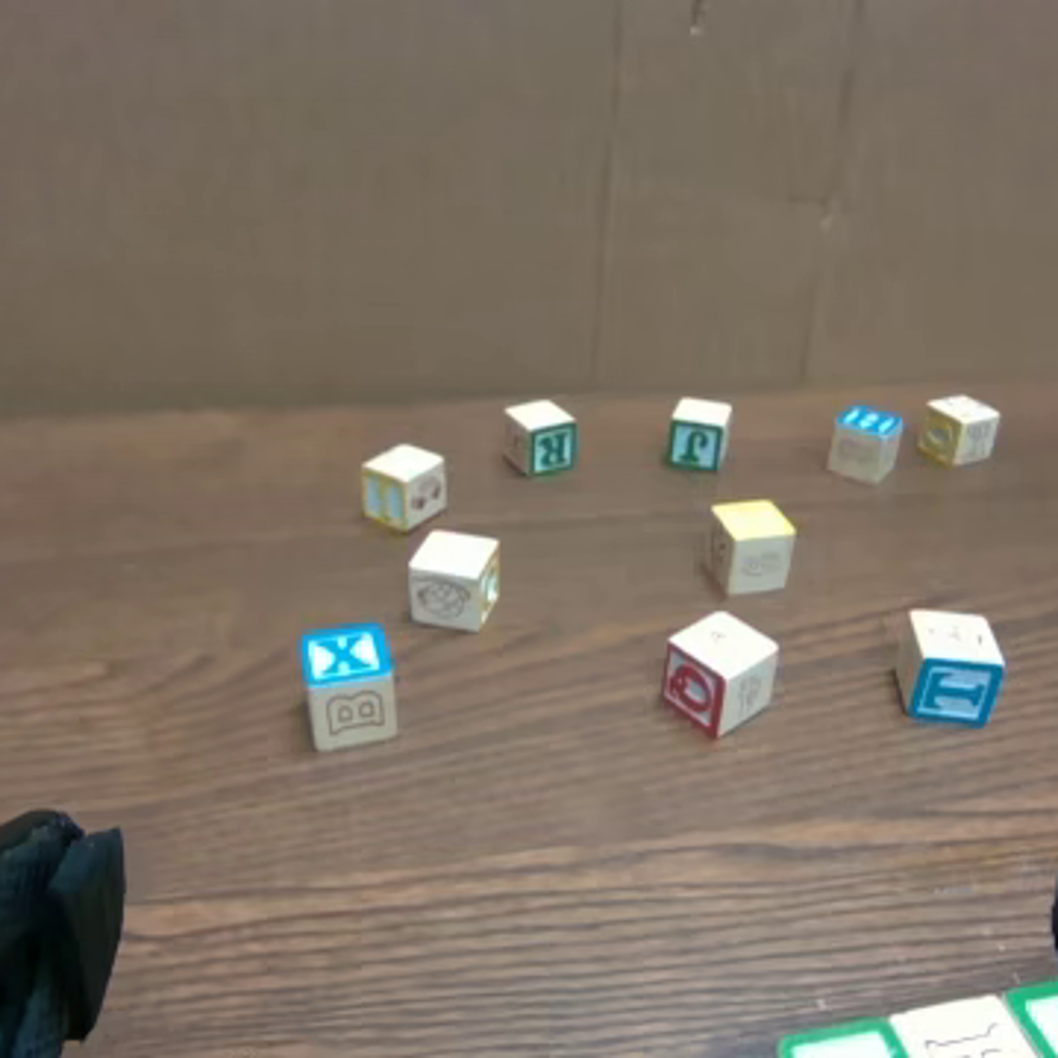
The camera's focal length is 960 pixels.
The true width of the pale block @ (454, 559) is 1.4 inches.
